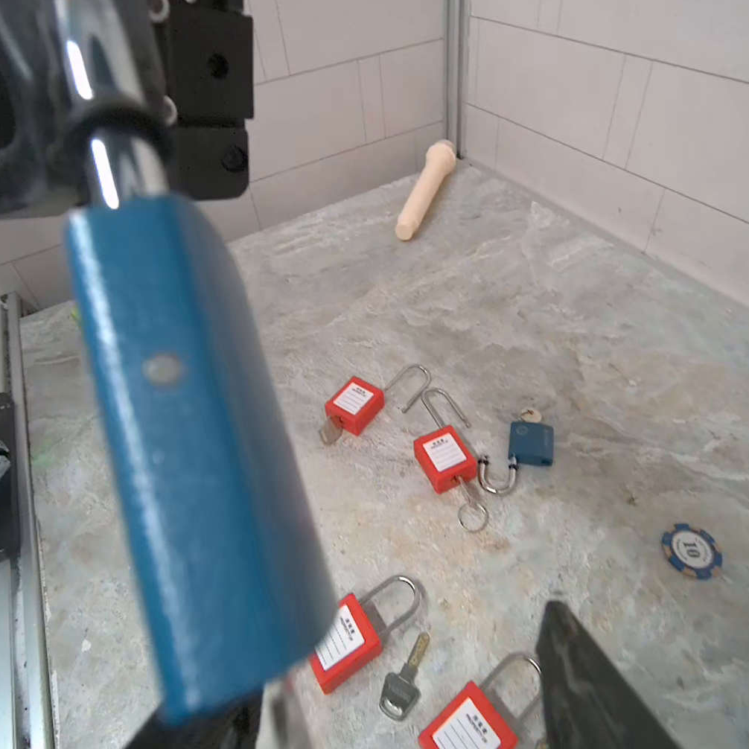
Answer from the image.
Going from the bottom of the image toward the top, which do you get to later: the key at pixel (x=397, y=697) or the poker chip at pixel (x=690, y=548)?
1: the key
2: the poker chip
Answer:
2
Should I advise someone starting from the poker chip at pixel (x=690, y=548) to search to the left in the image for the key at pixel (x=397, y=697)?
1: no
2: yes
Answer:
2
If you cut out the poker chip at pixel (x=690, y=548) and the red padlock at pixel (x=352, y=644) and pasted them in a row reversing their left-to-right order, which would be leftmost, the red padlock or the poker chip at pixel (x=690, y=548)?
1: the poker chip
2: the red padlock
Answer:
1
Reading the image from its top edge downward, does the poker chip at pixel (x=690, y=548) come before the key at pixel (x=397, y=697)?
1: yes
2: no
Answer:
1
